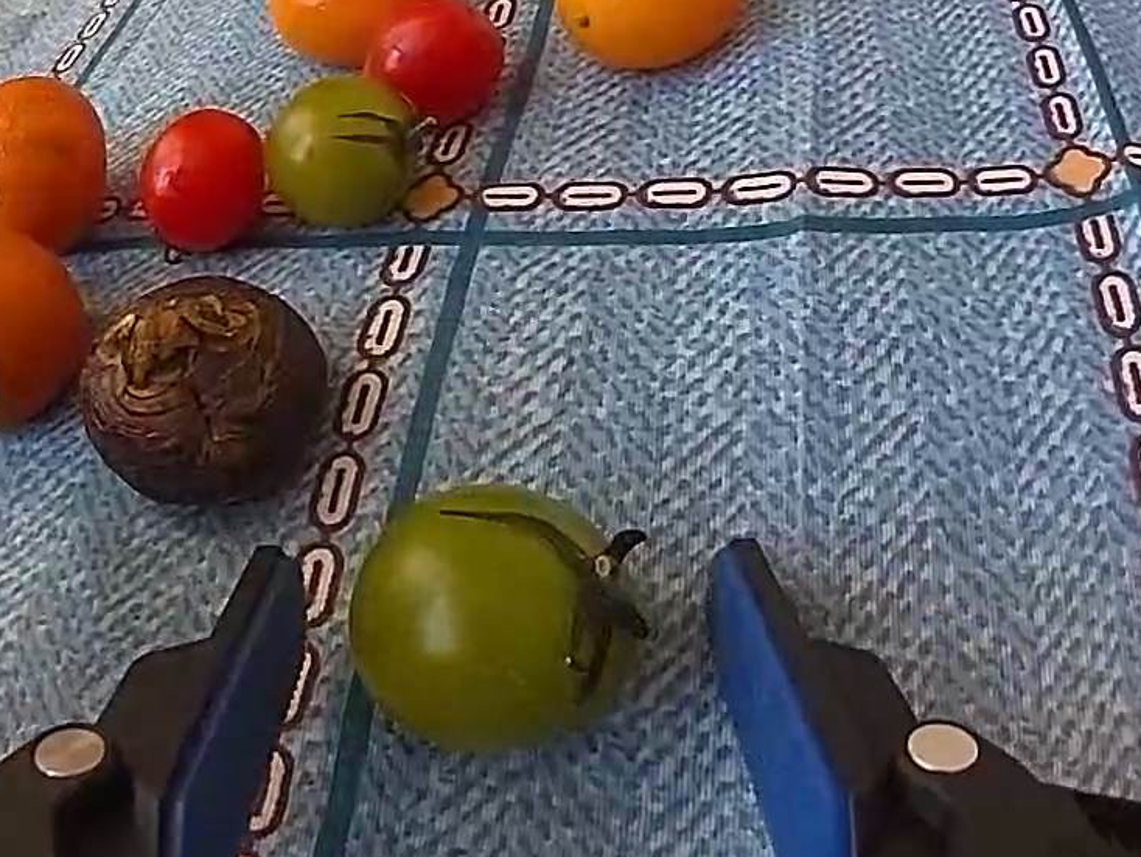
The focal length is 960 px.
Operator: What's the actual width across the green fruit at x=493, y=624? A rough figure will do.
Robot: roughly 32mm
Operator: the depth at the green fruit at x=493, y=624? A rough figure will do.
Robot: 99mm.
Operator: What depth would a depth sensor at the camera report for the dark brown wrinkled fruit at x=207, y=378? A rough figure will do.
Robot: The camera is 139mm from the dark brown wrinkled fruit at x=207, y=378.
